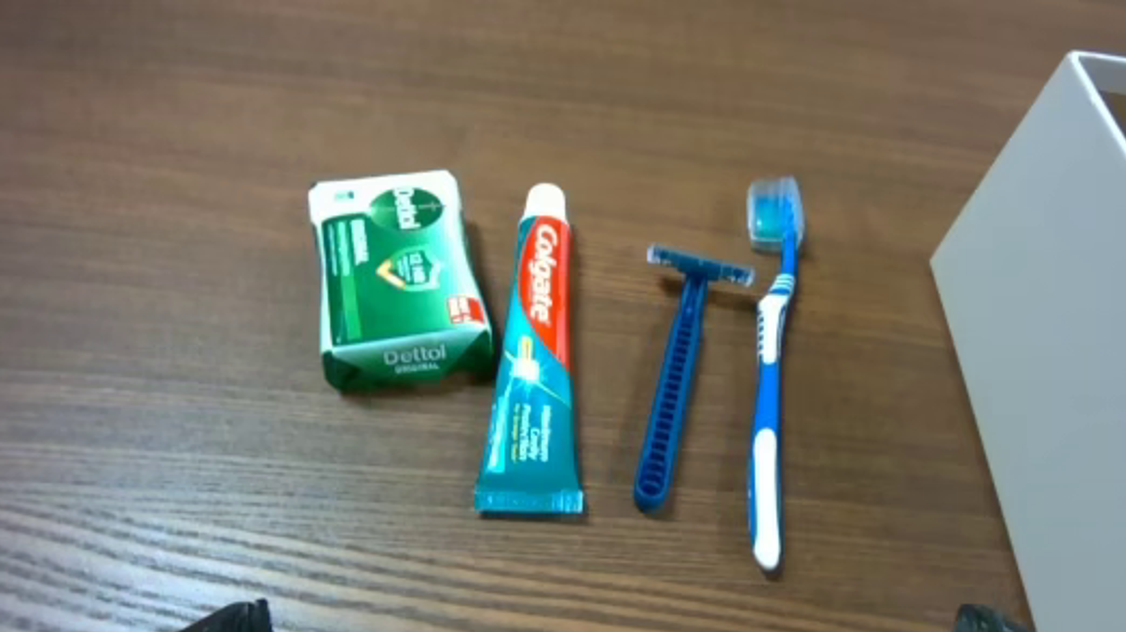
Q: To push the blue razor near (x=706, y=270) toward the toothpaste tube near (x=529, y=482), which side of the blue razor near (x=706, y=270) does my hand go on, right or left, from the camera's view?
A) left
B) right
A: B)
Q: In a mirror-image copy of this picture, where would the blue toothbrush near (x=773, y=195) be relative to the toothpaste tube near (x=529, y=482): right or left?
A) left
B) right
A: A)
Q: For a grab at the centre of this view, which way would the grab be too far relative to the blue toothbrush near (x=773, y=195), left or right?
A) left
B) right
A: A)
